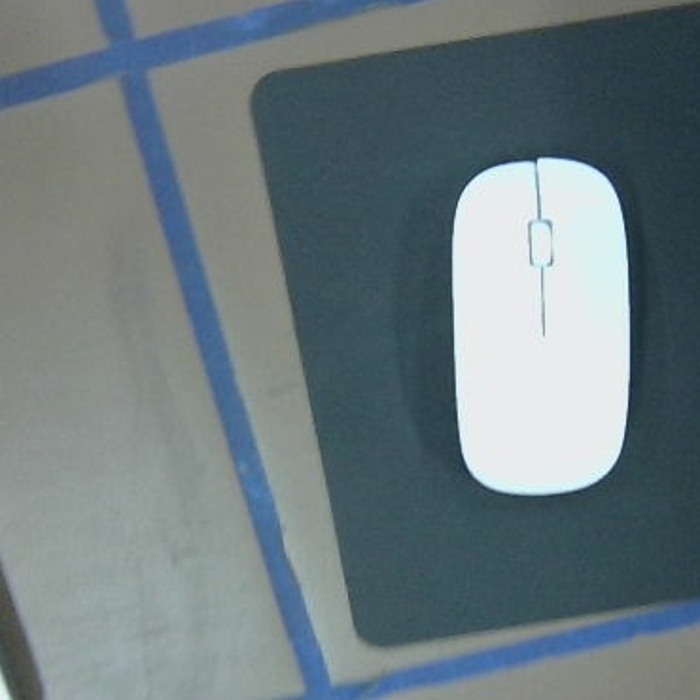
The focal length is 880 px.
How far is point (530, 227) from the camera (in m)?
0.294
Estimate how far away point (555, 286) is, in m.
0.296
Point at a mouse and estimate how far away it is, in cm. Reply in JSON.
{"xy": [540, 271], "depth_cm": 29.5}
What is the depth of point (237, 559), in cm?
32.2
